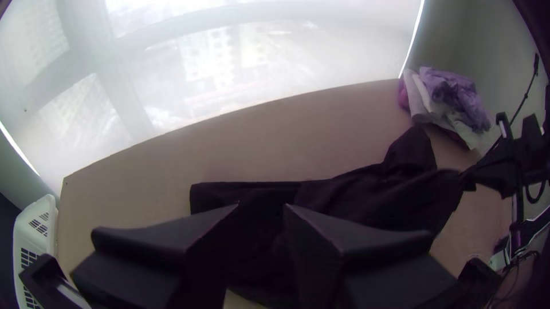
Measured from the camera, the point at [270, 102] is 45.0cm away.
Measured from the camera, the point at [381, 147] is 36.5cm away.
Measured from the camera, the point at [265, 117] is 42.0cm away.
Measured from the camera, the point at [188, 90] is 57.8cm away.
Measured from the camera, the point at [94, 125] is 48.6cm away.
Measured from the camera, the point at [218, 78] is 58.8cm away.
